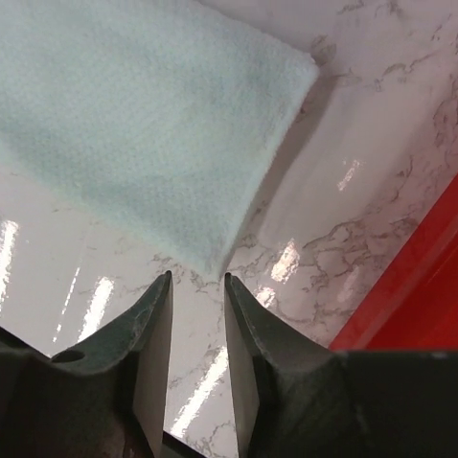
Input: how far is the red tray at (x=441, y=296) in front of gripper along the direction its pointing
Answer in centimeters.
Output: Still 1.8 cm.
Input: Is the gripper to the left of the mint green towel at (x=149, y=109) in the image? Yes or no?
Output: no
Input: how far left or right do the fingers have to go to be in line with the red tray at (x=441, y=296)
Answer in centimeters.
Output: Probably 12.7 cm to the right.
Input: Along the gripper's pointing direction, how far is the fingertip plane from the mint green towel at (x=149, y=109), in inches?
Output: Around 4.1 in forward.
